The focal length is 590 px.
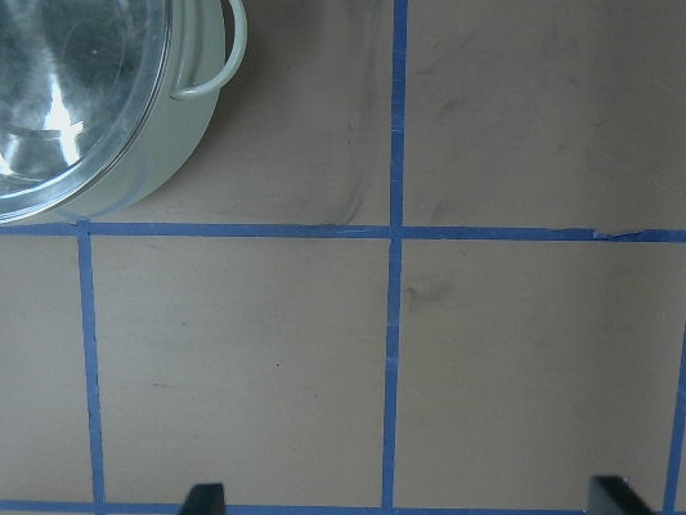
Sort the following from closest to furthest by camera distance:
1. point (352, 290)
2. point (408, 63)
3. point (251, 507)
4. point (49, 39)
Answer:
point (49, 39) → point (408, 63) → point (352, 290) → point (251, 507)

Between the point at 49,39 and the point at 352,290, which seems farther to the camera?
the point at 352,290

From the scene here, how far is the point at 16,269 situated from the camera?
0.478 m

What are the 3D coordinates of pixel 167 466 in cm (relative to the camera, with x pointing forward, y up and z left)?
(50.0, -17.5, 14.6)

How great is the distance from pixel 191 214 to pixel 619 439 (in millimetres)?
392

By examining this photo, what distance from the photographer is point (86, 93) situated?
0.394 m

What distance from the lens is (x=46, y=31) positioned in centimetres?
38.5

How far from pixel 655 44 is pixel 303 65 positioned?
10.28 inches

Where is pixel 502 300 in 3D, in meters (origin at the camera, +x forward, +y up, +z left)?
(0.467, -0.034, -0.126)

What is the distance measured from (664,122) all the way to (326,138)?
0.256 m

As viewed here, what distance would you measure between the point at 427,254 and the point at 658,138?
19.4 cm

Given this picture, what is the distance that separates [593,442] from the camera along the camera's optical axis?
0.483 metres

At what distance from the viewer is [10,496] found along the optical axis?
0.510 metres

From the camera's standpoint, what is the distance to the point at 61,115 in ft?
1.305

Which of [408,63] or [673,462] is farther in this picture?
[673,462]

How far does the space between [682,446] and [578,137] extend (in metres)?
0.270

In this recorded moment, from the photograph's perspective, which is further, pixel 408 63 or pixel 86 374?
pixel 86 374

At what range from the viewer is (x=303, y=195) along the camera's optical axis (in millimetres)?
461

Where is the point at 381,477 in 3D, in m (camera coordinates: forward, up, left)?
(0.494, -0.184, -0.032)

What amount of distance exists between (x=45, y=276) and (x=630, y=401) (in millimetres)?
481

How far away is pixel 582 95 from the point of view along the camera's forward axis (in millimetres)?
441

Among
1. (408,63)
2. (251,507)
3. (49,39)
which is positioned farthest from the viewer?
(251,507)

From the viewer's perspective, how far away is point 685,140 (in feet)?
1.453
